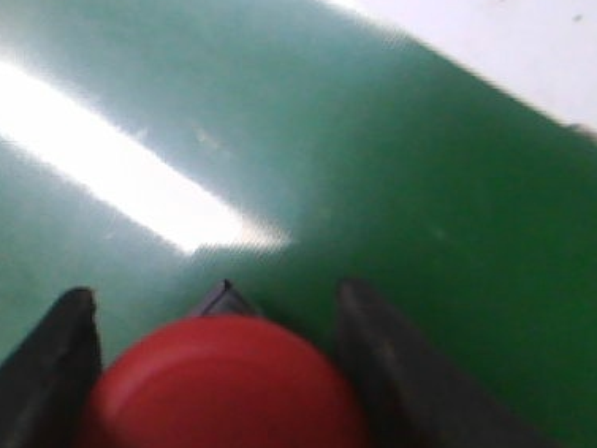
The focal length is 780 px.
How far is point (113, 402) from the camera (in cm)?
9.0
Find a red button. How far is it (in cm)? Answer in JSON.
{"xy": [222, 428], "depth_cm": 8.8}
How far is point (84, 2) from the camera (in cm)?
20.8
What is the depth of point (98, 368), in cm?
10.6
